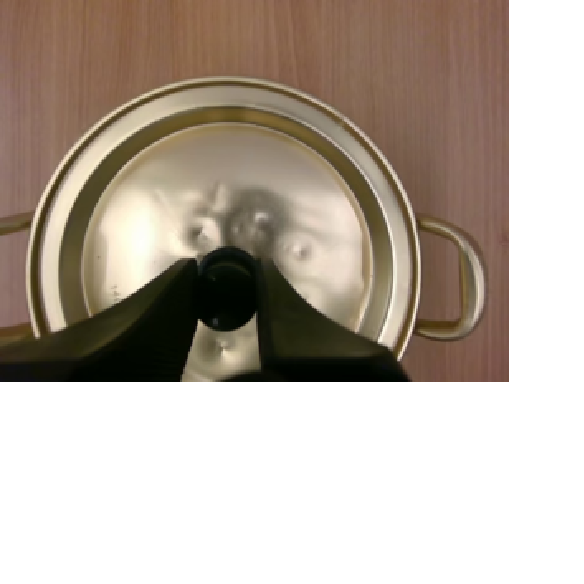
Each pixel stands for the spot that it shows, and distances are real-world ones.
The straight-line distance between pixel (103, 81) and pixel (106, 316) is 18.0 centimeters.
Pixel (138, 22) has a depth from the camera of 20.5 centimeters.
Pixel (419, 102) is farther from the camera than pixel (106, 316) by 14.2 centimeters.
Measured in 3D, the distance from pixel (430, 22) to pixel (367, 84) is 6.3 centimeters.
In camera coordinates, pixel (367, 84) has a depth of 21.3 centimeters.
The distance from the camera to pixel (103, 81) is 20.4 centimeters.
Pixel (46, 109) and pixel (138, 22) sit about 8.4 centimeters from each other.
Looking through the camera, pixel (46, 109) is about 20.3 centimeters away.
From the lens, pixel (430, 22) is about 21.5 centimeters away.
